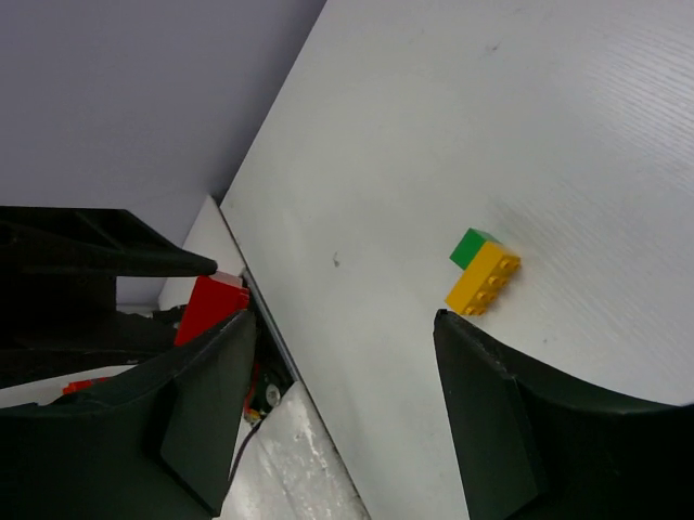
Comparing the surface at column 125, row 294 with the surface at column 381, row 117, the nearer to the camera is the surface at column 381, row 117.
Comparing the surface at column 668, row 221 with the surface at column 400, row 96, the nearer to the camera is the surface at column 668, row 221.
Comparing the surface at column 324, row 16 with the surface at column 516, row 133, the nearer to the camera is the surface at column 516, row 133.
The range from the camera to the surface at column 330, row 377 is 49.5 cm.
Measured in 3D, the distance from the surface at column 381, row 117 to the surface at column 400, row 96 is 3.1 cm.
